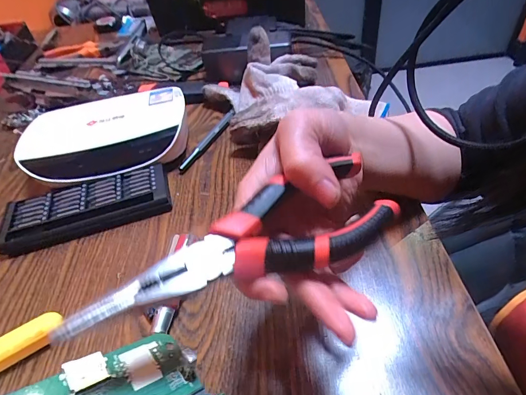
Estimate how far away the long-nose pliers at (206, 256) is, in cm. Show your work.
Opposite edges: (50, 334), (397, 217)
Physical size parallel to the image plane: about 17.0 cm
Size in the image = sqrt((397 - 50)^2 + (334 - 217)^2) = 366 px
Focal length: about 330 px
Distance = focal length * physical size / size in the image = 330 * 17.0 / 366 = 15.3 cm
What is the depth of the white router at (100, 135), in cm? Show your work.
Opposite edges: (13, 157), (186, 121)
Physical size parallel to the image plane: about 20.9 cm
Size in the image = sqrt((186 - 13)^2 + (157 - 121)^2) = 177 px
Distance = focal length * physical size / size in the image = 330 * 20.9 / 177 = 39.0 cm
